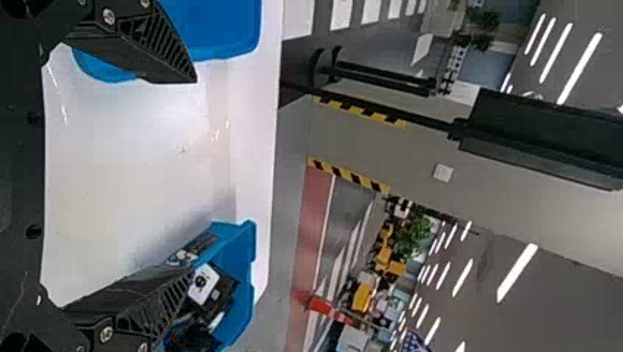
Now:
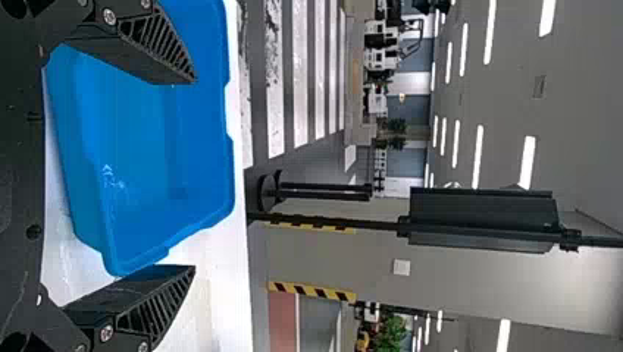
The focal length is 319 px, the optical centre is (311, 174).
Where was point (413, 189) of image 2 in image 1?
[482, 91]
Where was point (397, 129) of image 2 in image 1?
[488, 25]
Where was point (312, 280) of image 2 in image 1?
[350, 165]
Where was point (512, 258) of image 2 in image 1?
[567, 190]
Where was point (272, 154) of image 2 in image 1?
[335, 27]
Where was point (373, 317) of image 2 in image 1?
[402, 213]
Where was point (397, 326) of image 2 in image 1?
[422, 226]
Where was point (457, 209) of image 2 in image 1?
[527, 122]
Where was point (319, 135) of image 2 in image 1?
[393, 15]
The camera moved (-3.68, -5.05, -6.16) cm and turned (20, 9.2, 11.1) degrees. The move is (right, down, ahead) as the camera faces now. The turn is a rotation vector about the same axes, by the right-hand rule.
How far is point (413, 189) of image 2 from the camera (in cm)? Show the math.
In image 1: (482, 91)
Lens distortion: small
Without the rotation = (482, 91) rotated by (-20, -9.2, -11.1) degrees = (409, 182)
Parallax in y = 182 - 189 = -7 px, too small to triangulate
Estimated depth: about 178.5 cm
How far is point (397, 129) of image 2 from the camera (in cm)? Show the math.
In image 1: (488, 25)
Lens distortion: small
Without the rotation = (488, 25) rotated by (-20, -9.2, -11.1) degrees = (396, 129)
Parallax in x = 396 - 397 = -1 px, too small to triangulate
Estimated depth: about 1105.1 cm
